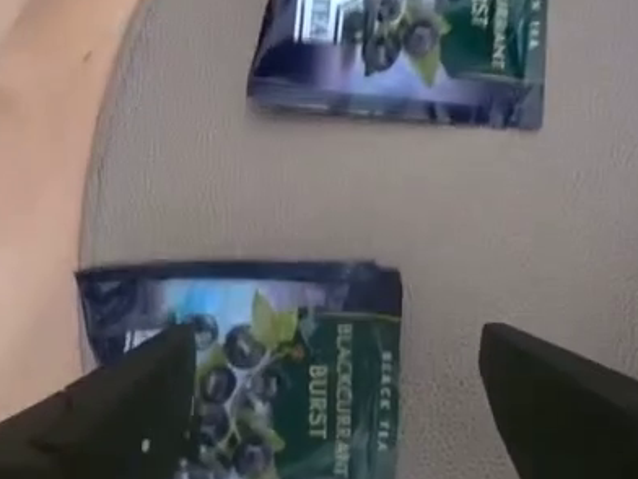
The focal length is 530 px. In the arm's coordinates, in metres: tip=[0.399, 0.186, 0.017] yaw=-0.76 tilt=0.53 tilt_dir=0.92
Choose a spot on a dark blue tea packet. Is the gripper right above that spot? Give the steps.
Dark blue tea packet: at (266, 399)
Spot straight below the gripper: (342, 346)
Error right in the image ≈ -0.018 m
Error up in the image ≈ -0.012 m
Image right, in the arm's axes = (cos(yaw), sin(yaw)) = (cos(-0.76), sin(-0.76)) = (0.725, -0.689)
Image up, in the arm's axes = (-sin(yaw), cos(yaw)) = (0.689, 0.725)
Move = error right × image right + error up × image up = -0.018 × (0.725, -0.689) + (-0.012) × (0.689, 0.725) = (-0.021, 0.004) m
Goal = tip + move = (0.399, 0.186) + (-0.021, 0.004) = (0.378, 0.190) m
Distance to move = √((-0.021)² + 0.004²) = 0.021 m
Lined up (within 0.02 m)? 0.021 ≥ 0.02, so no
